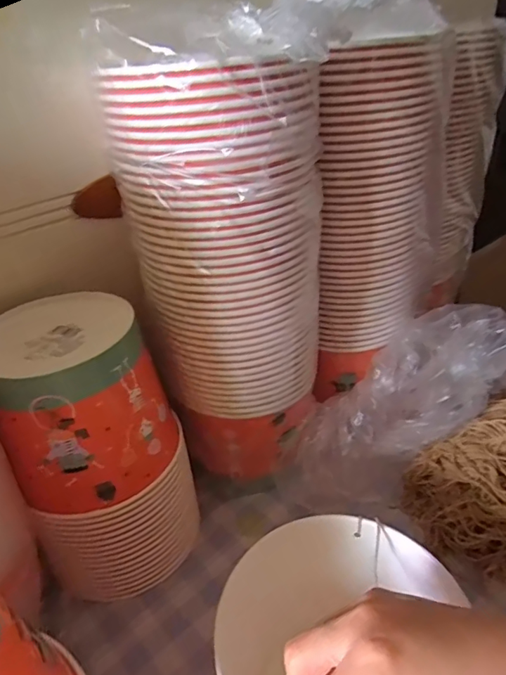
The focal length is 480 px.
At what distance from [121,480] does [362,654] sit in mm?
241

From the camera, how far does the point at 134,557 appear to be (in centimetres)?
45.0

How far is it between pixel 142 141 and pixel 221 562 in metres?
0.404

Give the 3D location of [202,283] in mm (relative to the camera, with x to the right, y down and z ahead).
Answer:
(-41, -44, 383)

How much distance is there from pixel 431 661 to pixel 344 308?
34.9cm

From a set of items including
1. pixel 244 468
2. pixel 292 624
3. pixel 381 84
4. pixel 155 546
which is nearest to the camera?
pixel 292 624

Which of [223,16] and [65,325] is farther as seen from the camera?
[65,325]

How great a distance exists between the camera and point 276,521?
1.683ft

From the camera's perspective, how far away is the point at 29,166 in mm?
462

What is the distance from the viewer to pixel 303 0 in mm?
296

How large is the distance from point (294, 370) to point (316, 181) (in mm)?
171

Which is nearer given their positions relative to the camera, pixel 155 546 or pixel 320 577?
pixel 320 577

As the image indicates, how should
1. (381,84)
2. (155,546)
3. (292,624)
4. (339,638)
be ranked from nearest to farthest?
(339,638)
(292,624)
(381,84)
(155,546)

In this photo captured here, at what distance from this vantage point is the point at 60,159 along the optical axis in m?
0.468

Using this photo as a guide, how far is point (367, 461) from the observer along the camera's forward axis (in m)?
0.531

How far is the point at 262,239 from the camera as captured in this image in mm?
379

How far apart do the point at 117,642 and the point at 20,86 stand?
50.1cm

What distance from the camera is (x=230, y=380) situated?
44.3cm

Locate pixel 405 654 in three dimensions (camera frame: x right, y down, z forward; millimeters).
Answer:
(67, 141, 213)

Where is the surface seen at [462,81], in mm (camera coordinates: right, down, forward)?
(224, -273, 516)

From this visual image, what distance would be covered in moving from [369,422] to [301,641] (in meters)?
0.272

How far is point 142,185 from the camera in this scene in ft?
1.190
